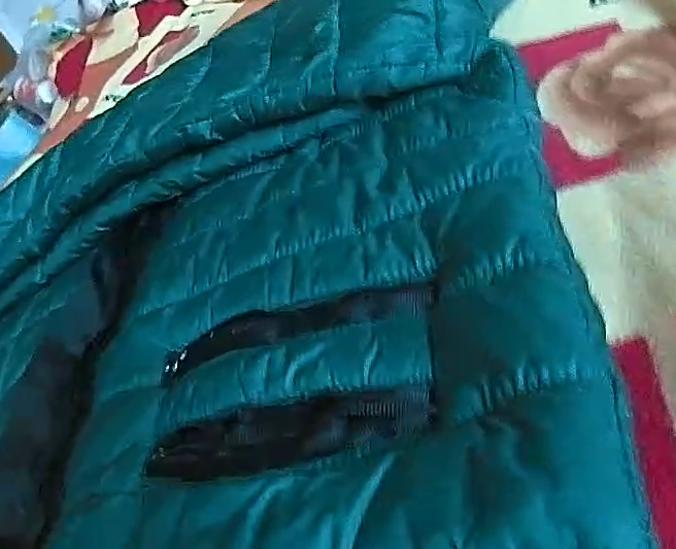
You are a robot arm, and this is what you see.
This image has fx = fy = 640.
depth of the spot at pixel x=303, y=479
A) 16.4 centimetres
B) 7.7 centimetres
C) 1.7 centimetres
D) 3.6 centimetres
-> A)
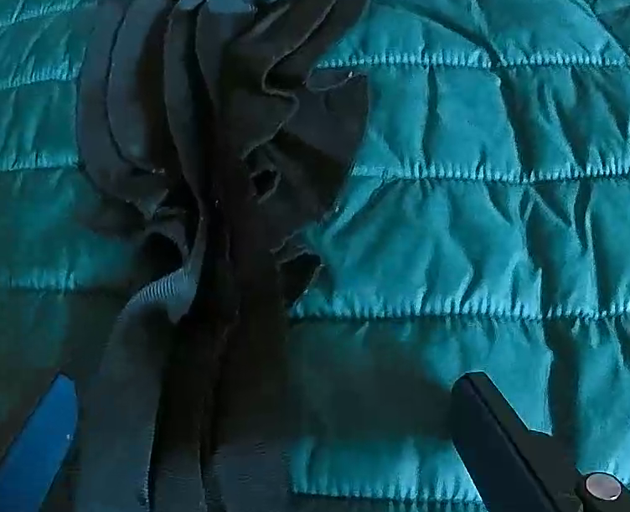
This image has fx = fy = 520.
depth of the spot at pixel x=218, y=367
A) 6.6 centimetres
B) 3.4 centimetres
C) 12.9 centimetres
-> C)
